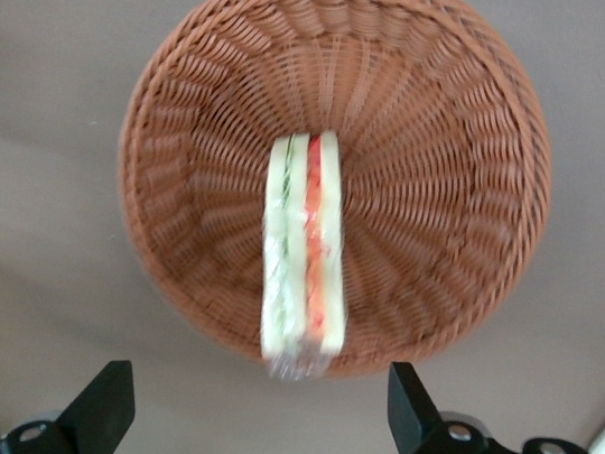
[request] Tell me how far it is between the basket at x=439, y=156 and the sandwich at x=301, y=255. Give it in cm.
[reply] About 13.4 cm apart.
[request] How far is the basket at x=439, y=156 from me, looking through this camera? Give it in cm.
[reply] Roughly 32.3 cm from the viewpoint.
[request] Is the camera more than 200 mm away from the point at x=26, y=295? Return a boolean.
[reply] true
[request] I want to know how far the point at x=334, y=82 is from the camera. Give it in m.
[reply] Looks like 0.310 m.
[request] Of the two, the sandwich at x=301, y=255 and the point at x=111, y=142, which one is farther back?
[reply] My answer is the point at x=111, y=142.
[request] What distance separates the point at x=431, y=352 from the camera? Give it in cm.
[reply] Approximately 33.0 cm.
